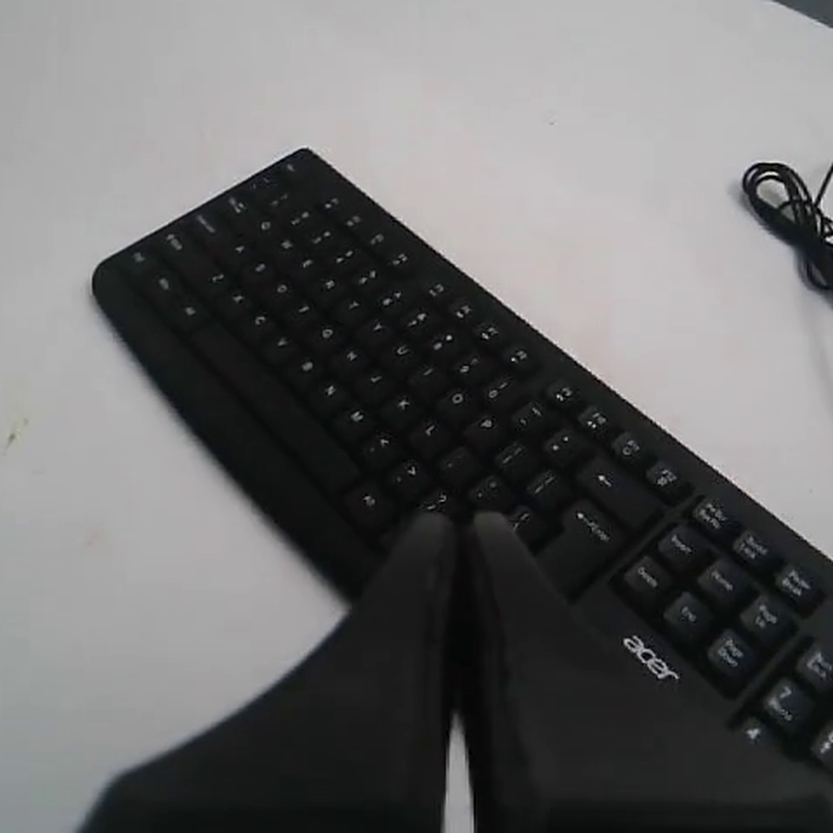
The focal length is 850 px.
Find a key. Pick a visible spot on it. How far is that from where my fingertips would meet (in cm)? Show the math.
Where the fingertips would meet: pixel (455, 622), depth ~ 12.0 cm
Key: pixel (590, 538), depth ~ 33.1 cm
Ahead = object depth - fingertip depth = 33.1 - 12.0 = 21.1 cm
Right of the fingertips ~ 5.5 cm
Down from the fingertips ~ 2.7 cm
Distance = sqrt(ahead**2 + right**2 + down**2) = sqrt(21.1**2 + 5.5**2 + 2.7**2) = 22.0 cm
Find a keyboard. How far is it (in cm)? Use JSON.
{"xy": [351, 373], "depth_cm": 38.5}
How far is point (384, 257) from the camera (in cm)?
42.6
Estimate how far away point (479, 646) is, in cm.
9.1
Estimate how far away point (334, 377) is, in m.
0.386
